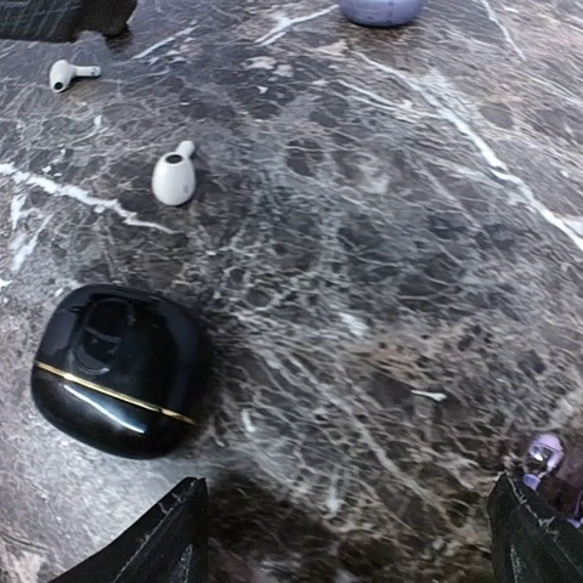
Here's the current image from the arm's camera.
How far are the gripper fingertips from the glossy black charging case at (122, 363)? Round it. Use a full sentence. Answer: The gap between the jaw tips and the glossy black charging case at (122, 363) is about 0.07 m.
